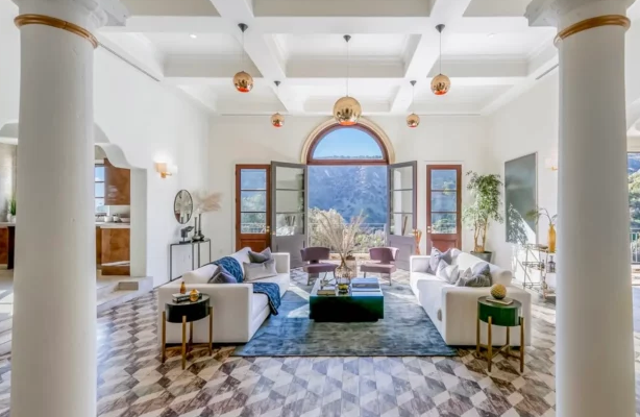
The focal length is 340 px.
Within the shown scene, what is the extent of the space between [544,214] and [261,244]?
5.94 meters

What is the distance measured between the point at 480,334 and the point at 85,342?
133 inches

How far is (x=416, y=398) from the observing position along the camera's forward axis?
2.60 m

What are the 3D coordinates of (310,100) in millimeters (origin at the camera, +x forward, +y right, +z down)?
(8040, -226, -2508)

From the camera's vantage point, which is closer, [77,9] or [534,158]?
[77,9]

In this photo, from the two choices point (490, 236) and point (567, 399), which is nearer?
point (567, 399)

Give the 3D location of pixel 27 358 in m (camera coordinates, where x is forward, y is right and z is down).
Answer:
(1.49, -1.28, 0.66)

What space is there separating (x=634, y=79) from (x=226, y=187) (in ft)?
24.7

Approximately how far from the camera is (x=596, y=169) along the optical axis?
4.94 ft

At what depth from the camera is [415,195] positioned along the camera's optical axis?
7.98m

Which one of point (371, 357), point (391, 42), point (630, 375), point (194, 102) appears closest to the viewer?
point (630, 375)

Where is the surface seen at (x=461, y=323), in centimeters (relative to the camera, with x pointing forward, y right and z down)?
(347, 147, 120)

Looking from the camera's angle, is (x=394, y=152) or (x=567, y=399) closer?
(x=567, y=399)

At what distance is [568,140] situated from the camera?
160 centimetres

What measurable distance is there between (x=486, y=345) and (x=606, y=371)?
214 cm

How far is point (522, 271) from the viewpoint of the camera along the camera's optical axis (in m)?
6.47

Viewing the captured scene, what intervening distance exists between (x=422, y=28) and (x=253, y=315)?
13.0ft

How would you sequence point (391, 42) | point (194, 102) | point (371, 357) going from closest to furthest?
point (371, 357) < point (391, 42) < point (194, 102)

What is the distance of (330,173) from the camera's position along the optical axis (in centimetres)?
992

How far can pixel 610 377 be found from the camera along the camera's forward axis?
1469mm

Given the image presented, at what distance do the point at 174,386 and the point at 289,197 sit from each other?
5717mm

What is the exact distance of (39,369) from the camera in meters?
1.49

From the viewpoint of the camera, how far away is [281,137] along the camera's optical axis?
842cm
